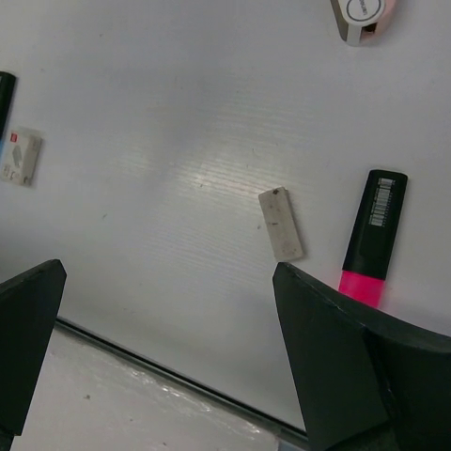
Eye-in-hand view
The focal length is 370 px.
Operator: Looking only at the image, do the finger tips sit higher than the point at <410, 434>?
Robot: yes
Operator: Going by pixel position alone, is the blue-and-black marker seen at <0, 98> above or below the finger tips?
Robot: above
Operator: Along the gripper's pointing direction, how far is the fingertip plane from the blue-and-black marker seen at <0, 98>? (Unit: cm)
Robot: 27.7 centimeters
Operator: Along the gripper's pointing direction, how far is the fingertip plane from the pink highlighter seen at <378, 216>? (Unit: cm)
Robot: 8.0 centimeters
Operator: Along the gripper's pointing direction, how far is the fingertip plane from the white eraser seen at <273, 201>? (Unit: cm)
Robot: 10.9 centimeters
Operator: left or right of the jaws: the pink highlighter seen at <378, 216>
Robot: right
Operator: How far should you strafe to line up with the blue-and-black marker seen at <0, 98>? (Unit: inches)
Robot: left: 7.6 inches
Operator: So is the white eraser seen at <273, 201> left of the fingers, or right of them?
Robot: right
